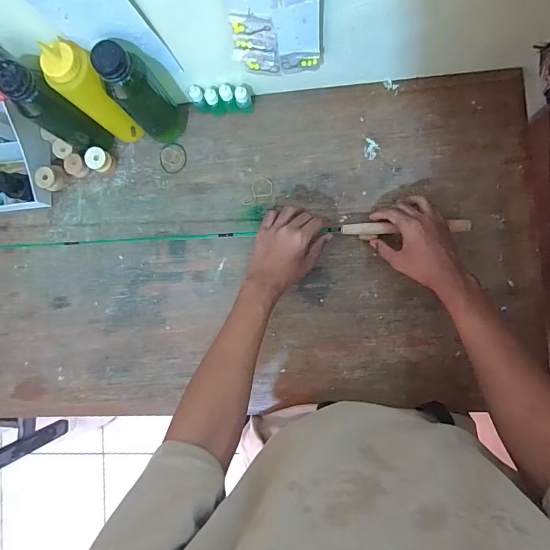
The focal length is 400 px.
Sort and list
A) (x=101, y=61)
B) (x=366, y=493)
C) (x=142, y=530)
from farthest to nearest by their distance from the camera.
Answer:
(x=101, y=61), (x=366, y=493), (x=142, y=530)

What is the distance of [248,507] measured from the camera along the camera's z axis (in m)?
0.286

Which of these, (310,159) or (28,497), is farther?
(28,497)

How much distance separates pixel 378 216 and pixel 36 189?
1.746 ft

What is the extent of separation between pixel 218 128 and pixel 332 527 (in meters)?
0.562

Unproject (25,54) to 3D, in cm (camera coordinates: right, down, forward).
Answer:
(-31.8, -28.1, 50.8)

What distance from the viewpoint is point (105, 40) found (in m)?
0.471

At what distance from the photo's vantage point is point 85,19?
442 millimetres

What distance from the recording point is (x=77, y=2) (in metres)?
0.416

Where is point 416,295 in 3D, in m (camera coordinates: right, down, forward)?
(0.206, 0.029, 0.582)

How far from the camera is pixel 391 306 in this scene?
59.4 cm

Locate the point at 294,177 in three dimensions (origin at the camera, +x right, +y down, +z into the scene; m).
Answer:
(0.030, -0.151, 0.621)

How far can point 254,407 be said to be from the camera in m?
0.603

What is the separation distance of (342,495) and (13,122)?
65.7 cm

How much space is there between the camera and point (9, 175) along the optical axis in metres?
0.609

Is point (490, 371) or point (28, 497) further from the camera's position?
point (28, 497)

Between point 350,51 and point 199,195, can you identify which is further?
point 199,195

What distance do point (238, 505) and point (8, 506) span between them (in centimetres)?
159.3

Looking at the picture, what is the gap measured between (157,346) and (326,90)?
48.5 centimetres

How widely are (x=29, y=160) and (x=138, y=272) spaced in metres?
0.238

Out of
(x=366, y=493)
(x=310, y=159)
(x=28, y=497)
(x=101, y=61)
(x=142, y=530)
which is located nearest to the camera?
(x=142, y=530)

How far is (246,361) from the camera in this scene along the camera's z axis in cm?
45.0

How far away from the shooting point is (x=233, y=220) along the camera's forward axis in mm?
629
